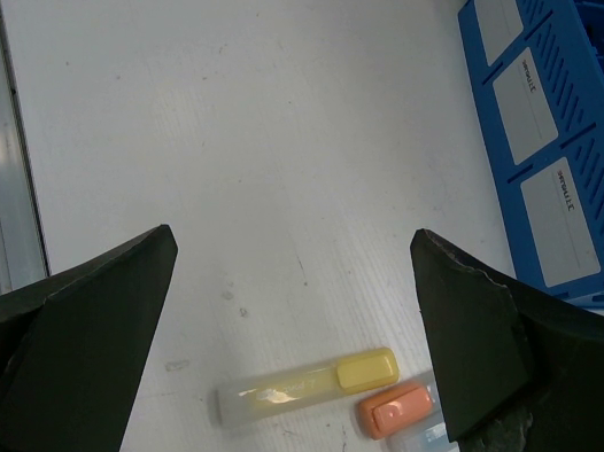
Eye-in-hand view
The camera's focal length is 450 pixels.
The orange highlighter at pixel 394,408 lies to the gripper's right.
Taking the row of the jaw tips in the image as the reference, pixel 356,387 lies below it.
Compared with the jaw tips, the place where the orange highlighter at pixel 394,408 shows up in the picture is lower.
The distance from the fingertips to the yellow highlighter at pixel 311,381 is 0.17 meters.
